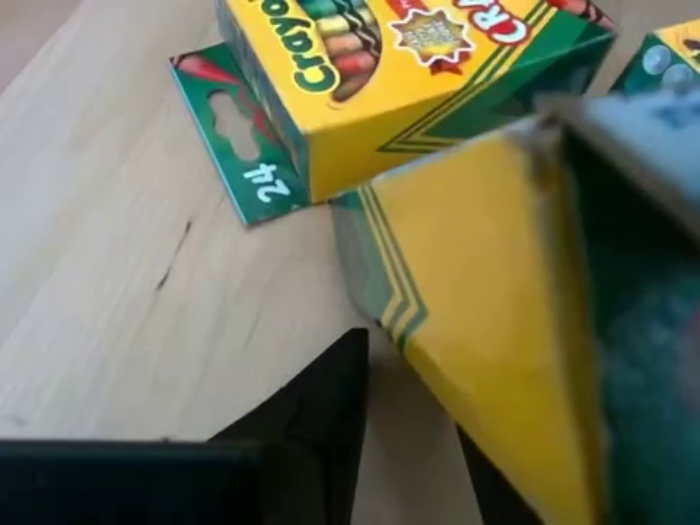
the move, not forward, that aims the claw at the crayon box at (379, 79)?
0.6 centimetres left / 5.9 centimetres up

